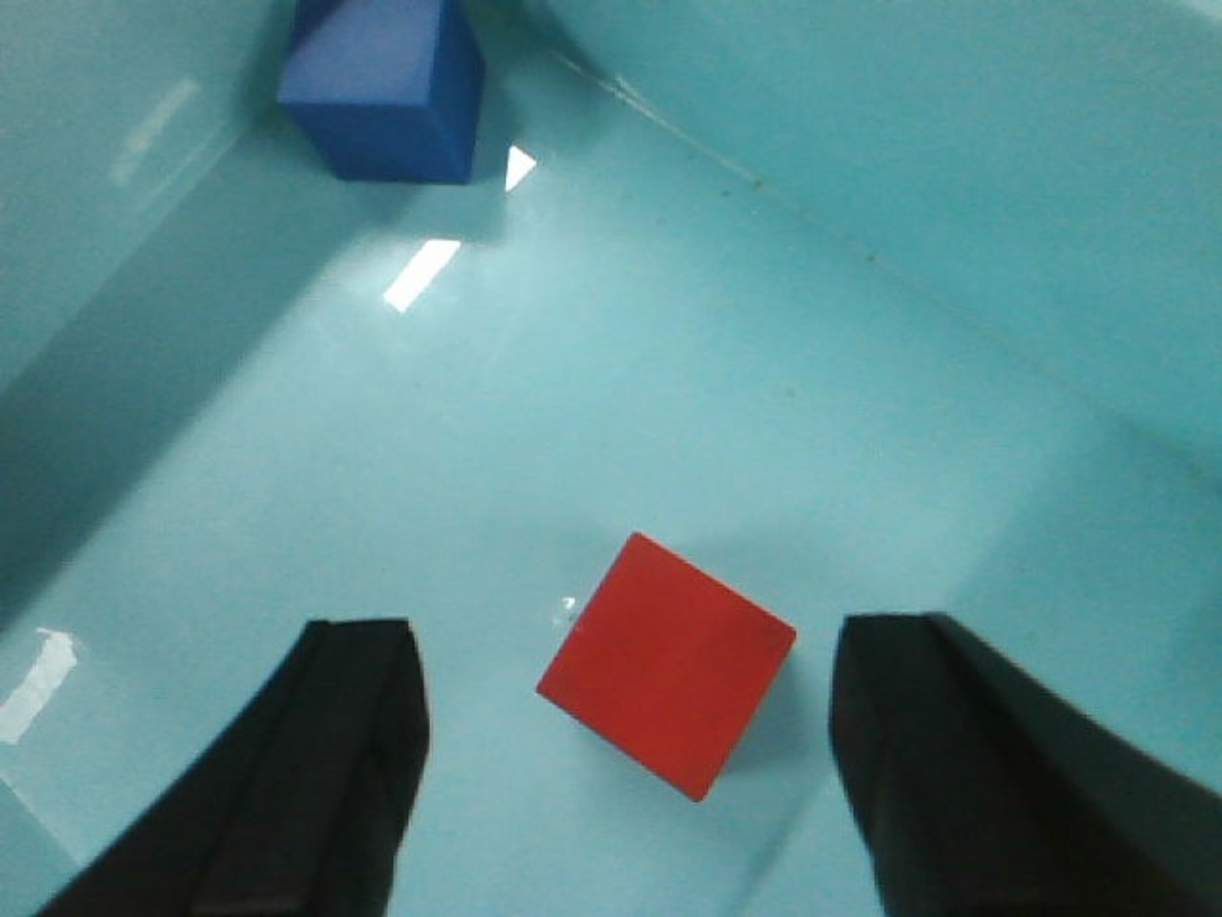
Question: Can I get the width of the red cube seen at (x=667, y=661)?
Answer: Just about 35 mm.

Question: i need the depth for the red cube seen at (x=667, y=661)
Answer: Approximately 170 mm.

Question: Say the depth of the blue cube seen at (x=384, y=86).
Answer: Roughly 215 mm from the viewpoint.

